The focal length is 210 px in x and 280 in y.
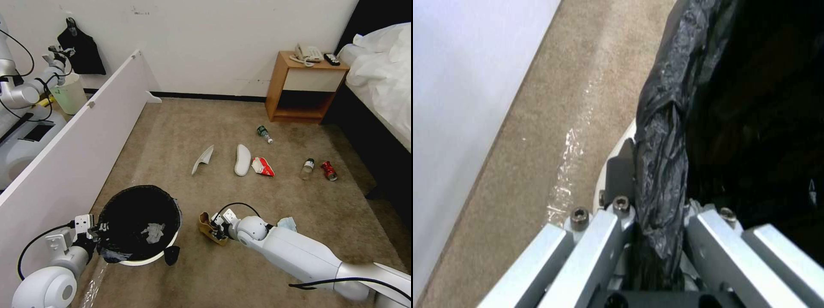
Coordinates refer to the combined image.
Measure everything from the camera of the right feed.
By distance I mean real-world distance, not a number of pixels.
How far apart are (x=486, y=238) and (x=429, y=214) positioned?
0.300 ft

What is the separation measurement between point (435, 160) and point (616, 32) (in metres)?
0.506

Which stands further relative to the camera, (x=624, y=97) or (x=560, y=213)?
(x=624, y=97)

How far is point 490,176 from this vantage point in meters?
0.414

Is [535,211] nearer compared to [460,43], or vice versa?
[460,43]

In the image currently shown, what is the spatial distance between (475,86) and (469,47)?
0.048 metres

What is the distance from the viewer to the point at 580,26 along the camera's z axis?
622mm

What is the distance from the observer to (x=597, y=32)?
619mm

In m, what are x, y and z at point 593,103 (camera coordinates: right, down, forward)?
(-0.062, -0.092, 0.516)

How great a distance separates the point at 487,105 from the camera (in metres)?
0.389

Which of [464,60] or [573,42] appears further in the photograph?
[573,42]

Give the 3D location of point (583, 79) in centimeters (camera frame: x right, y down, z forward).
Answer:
(-9.0, -14.3, 54.2)

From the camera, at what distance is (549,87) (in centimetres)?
51.9

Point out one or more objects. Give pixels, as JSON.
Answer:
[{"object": "black bag", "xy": [661, 171]}]

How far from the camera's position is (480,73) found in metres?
0.355

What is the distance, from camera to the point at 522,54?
1.546 ft

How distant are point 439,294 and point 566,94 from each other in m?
0.370

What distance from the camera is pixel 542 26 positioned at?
0.547 m
